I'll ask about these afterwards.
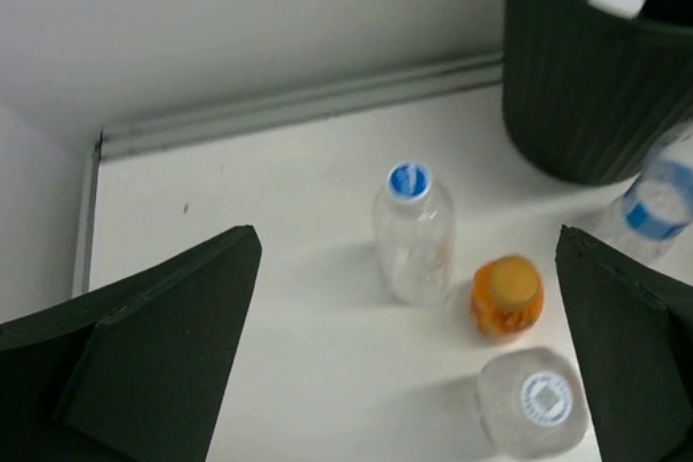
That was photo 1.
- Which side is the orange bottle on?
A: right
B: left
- A
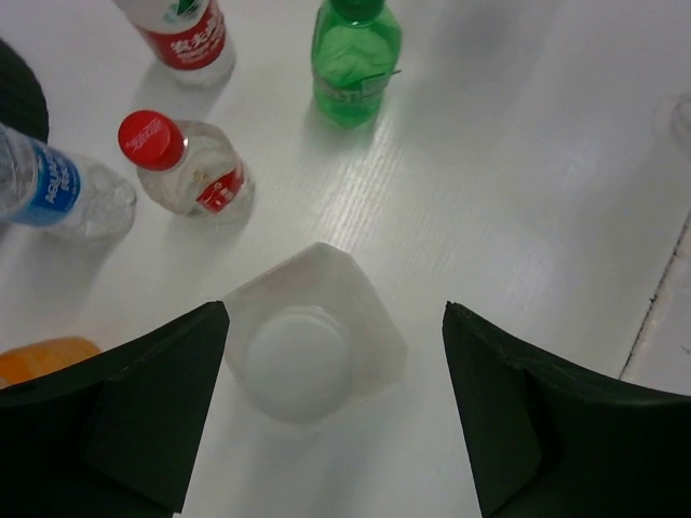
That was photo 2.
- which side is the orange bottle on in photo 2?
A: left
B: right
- A
